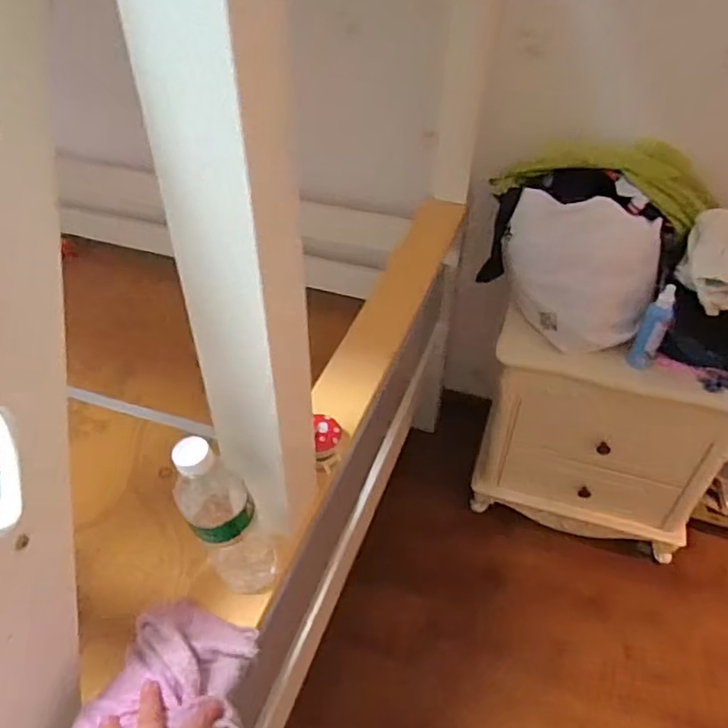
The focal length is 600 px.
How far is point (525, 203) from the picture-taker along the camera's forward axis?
118.8 centimetres

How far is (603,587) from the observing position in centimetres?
140.7

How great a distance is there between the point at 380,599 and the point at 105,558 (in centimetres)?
64.5

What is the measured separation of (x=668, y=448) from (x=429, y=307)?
614 mm

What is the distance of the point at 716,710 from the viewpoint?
1.24m

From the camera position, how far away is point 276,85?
133.3 cm

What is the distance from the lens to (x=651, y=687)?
4.172 ft

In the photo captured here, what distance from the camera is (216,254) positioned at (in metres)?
0.46

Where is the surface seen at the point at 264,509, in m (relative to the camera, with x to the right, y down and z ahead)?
(-0.105, 0.154, 0.627)

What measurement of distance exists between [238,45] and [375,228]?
18.92 inches

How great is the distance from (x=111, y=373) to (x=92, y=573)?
0.52m

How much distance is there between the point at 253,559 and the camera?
625 mm

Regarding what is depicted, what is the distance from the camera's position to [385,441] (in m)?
1.30

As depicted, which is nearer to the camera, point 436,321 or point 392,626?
point 392,626

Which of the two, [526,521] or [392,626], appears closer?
[392,626]

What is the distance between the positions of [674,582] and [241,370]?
134.8cm

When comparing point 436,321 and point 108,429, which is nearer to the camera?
point 108,429

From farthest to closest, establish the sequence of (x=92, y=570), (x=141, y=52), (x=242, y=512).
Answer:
(x=92, y=570), (x=242, y=512), (x=141, y=52)

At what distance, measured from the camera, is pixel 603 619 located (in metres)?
1.36

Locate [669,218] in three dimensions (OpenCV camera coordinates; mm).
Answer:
(607, -289, 1208)

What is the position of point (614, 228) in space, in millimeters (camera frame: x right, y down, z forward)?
(472, -253, 1143)

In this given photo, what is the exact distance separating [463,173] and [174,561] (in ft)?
3.26

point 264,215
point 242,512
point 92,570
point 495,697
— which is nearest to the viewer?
point 242,512
